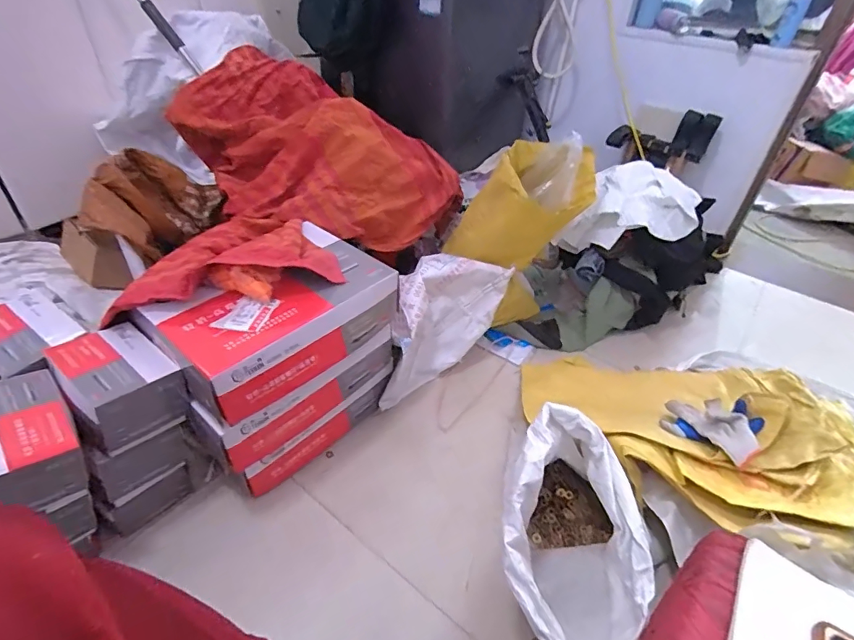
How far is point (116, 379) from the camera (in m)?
0.69
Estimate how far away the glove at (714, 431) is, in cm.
95.2
